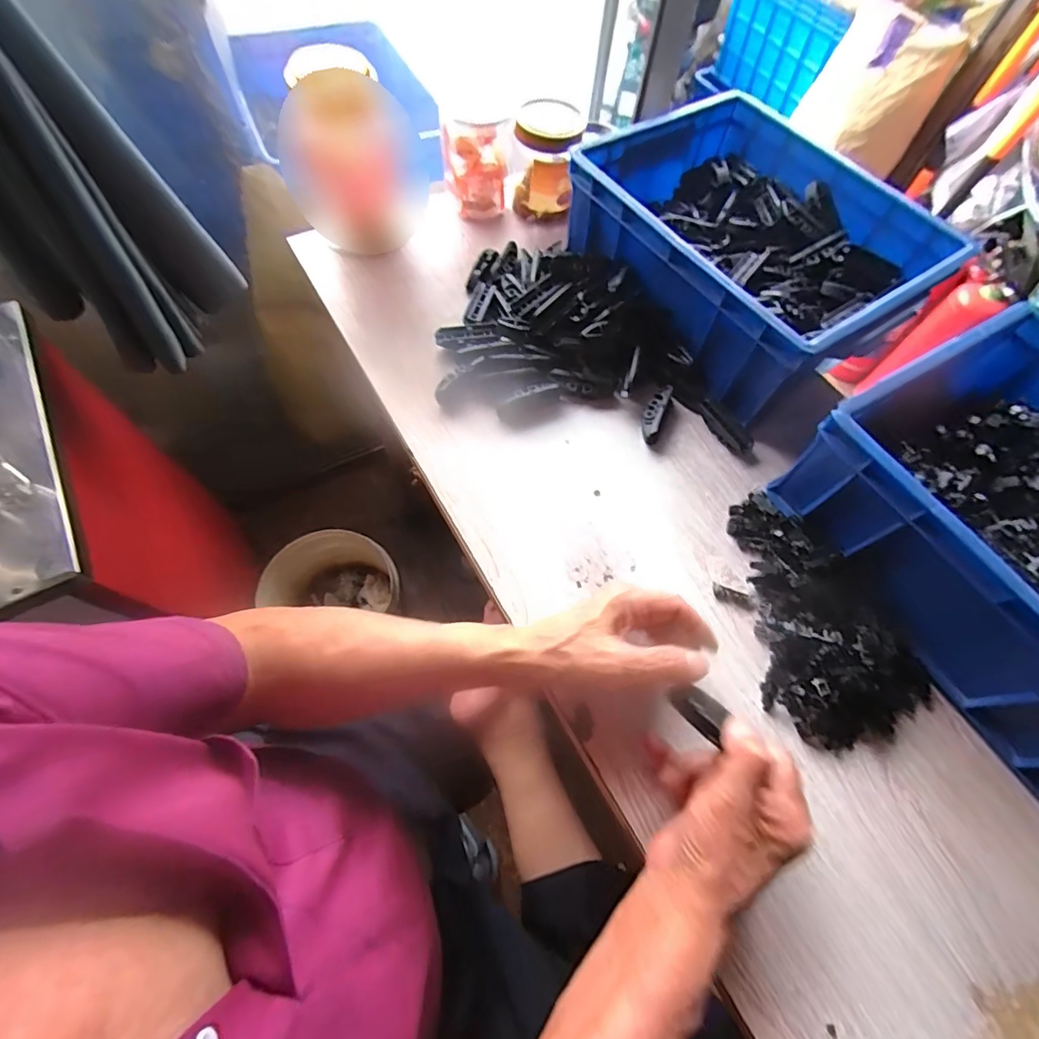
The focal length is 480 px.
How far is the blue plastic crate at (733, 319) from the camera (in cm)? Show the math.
Edge pixels: (649, 120), (859, 345)
Physical size: about 34.1 cm
Size in pixels = sqrt((859 - 649)^2 + (345 - 120)^2) = 308 px
Distance from the camera = focal length * physical size / size in pixels = 480 * 34.1 / 308 = 53.1 cm
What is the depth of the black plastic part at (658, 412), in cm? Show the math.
Edge pixels: (671, 386), (646, 444)
Physical size: about 6.7 cm
Size in pixels = sqrt((671 - 646)^2 + (444 - 386)^2) = 63 px
Distance from the camera = focal length * physical size / size in pixels = 480 * 6.7 / 63 = 51.0 cm
